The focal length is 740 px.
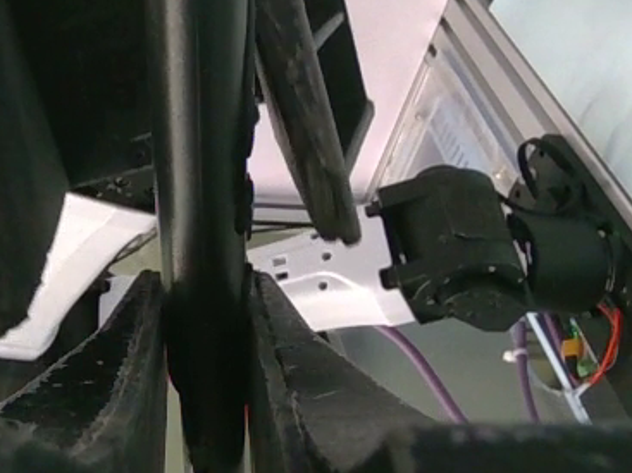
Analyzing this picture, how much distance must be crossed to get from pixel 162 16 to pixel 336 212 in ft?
0.124

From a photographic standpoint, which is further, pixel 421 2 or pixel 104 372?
pixel 421 2

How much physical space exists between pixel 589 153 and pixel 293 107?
0.447m

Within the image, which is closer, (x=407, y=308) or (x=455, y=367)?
(x=407, y=308)

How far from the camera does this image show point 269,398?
0.278 ft

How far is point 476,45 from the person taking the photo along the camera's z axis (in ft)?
2.161

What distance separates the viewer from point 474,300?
0.437 meters

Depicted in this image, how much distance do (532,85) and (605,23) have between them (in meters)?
0.081

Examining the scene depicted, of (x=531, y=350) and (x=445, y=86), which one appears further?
(x=445, y=86)

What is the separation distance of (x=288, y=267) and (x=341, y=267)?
0.033 meters

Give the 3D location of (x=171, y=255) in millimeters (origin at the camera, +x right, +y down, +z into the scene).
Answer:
(-22, 3, 110)

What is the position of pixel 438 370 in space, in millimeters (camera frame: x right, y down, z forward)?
(108, 121, 703)

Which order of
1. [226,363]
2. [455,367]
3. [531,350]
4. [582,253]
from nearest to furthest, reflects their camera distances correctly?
[226,363] → [582,253] → [531,350] → [455,367]

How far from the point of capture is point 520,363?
1.886ft

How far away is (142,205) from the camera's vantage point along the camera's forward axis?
316 millimetres

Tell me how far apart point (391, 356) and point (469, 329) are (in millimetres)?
155

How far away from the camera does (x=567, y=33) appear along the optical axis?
547 mm

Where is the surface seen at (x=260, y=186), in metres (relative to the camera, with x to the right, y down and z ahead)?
(-0.060, -0.054, 0.790)

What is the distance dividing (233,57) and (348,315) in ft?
1.187

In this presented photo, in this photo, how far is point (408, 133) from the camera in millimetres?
771

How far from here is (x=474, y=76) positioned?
0.657 meters

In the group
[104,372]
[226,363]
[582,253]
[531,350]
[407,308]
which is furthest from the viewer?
[531,350]

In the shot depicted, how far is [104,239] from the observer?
34.2cm
